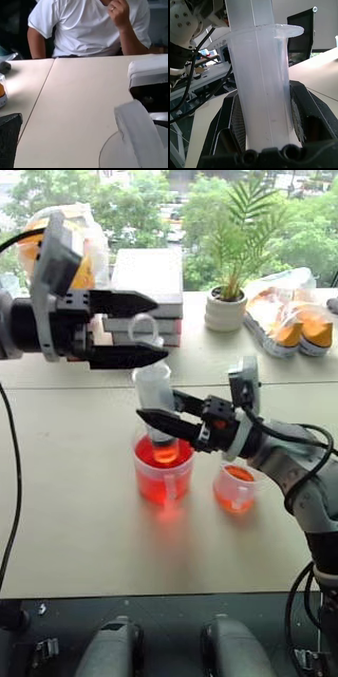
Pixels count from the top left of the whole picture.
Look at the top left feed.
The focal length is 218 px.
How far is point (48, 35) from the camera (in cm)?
105.3
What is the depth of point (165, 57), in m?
0.17
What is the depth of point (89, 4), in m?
0.93
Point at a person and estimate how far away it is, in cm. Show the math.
Position in the image: (92, 17)
Opposite edges: (29, 16), (150, 12)
Size in pixels = sqrt((150 - 29)^2 + (16 - 12)^2) = 121 px
True size ≈ 56.1 cm
Distance = focal length * true size / size in pixels = 218 * 56.1 / 121 = 101.1 cm
